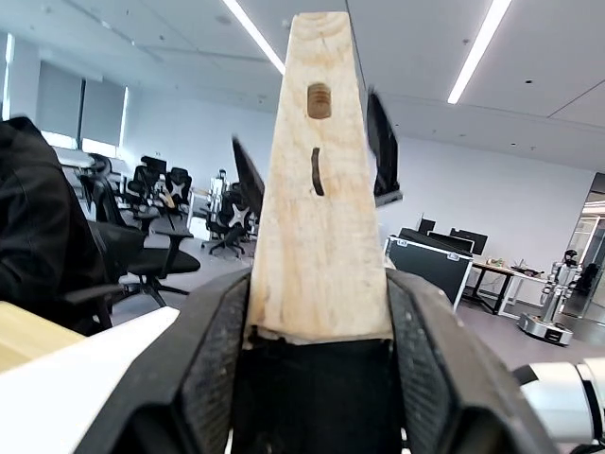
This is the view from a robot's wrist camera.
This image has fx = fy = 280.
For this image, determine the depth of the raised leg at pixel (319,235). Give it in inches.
3.4 inches
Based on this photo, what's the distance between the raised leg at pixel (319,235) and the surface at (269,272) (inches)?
0.7 inches
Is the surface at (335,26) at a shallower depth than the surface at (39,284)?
Yes
